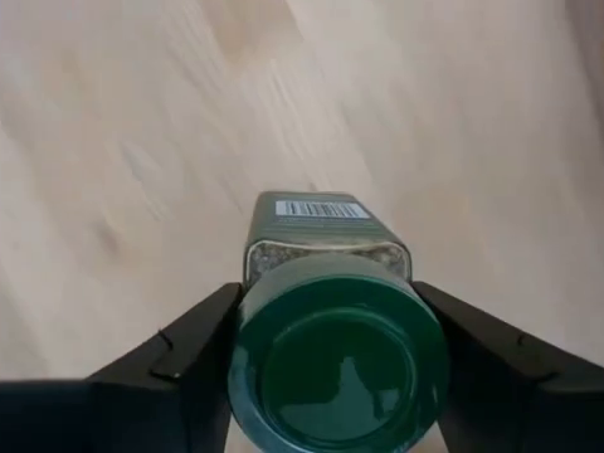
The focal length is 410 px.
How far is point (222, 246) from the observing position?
24.0 centimetres

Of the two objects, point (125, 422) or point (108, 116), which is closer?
point (125, 422)

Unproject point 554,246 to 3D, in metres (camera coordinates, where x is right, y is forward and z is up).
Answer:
(0.146, 0.241, -0.011)

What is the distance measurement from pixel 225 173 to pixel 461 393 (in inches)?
7.40

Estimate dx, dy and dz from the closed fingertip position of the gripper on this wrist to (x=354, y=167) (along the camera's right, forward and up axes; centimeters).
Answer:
(2.4, 12.9, 5.3)

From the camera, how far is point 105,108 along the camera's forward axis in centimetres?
23.7

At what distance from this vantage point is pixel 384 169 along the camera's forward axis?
0.239m

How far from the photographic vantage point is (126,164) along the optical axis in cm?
23.9

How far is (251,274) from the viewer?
0.335 feet

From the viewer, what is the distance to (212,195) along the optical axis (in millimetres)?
239

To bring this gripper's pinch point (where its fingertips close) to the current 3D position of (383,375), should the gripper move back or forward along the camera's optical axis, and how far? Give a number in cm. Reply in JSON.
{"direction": "back", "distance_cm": 3.1}

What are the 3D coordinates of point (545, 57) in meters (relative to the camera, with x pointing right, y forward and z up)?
(0.138, 0.236, 0.096)

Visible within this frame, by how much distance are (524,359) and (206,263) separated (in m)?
0.198

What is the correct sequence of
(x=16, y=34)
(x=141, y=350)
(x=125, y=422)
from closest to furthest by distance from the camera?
1. (x=125, y=422)
2. (x=141, y=350)
3. (x=16, y=34)

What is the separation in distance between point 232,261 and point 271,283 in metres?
0.161

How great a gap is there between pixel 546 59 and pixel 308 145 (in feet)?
0.470

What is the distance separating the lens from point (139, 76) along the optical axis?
23.7cm

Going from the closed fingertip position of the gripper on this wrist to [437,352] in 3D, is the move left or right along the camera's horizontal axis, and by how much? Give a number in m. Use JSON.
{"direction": "right", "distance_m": 0.020}

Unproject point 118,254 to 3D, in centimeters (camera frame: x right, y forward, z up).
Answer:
(-11.1, 24.0, -1.7)

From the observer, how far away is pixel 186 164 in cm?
23.9

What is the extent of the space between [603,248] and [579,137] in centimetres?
6.5

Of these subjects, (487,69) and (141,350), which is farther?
(487,69)

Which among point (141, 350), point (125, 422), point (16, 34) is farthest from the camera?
point (16, 34)

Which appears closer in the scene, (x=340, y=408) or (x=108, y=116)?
(x=340, y=408)

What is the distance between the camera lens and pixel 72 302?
24.1 cm

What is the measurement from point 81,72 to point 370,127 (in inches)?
6.88

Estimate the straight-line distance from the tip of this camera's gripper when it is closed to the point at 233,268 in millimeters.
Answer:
140
